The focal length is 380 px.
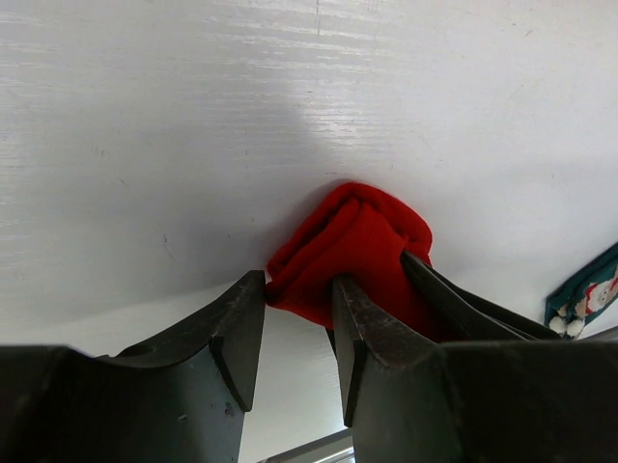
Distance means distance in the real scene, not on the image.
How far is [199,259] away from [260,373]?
0.09 meters

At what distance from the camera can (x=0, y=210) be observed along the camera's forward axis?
0.10 meters

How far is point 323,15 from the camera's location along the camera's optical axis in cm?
10.8

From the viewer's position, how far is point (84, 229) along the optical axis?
0.11 m

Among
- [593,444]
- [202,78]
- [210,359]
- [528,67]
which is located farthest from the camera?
[528,67]

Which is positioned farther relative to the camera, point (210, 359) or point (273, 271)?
point (273, 271)

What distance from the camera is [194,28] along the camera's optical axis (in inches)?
3.80

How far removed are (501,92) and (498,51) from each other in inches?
0.70

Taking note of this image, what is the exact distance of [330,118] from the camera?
0.13 m

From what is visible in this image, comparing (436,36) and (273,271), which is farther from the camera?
(273,271)

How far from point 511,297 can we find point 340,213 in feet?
0.64

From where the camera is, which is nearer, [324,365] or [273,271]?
[273,271]

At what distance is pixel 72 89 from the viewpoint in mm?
93

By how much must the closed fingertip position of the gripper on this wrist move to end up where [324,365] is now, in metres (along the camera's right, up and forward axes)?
(0.013, -0.058, 0.067)

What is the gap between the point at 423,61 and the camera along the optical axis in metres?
0.13

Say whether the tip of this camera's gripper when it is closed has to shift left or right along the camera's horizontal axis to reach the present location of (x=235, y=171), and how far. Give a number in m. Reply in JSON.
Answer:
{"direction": "left", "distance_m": 0.019}

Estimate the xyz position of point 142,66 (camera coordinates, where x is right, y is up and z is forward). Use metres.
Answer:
(-0.044, 0.044, 0.096)

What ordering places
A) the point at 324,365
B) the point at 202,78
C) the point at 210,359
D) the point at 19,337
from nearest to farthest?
the point at 210,359 → the point at 202,78 → the point at 19,337 → the point at 324,365

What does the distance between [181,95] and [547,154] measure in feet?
0.59

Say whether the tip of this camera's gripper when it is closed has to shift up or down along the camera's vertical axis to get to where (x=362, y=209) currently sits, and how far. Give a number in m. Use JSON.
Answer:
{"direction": "up", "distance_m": 0.027}

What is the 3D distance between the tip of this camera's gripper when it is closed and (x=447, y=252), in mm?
97

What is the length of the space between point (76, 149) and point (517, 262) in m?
0.25

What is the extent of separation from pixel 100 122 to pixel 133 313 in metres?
0.07

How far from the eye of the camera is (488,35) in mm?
136

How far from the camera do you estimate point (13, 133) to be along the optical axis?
0.09 m

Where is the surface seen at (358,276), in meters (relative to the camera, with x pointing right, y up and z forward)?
(0.018, -0.015, 0.142)

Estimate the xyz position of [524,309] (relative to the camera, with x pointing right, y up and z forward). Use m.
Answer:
(0.168, -0.057, 0.296)
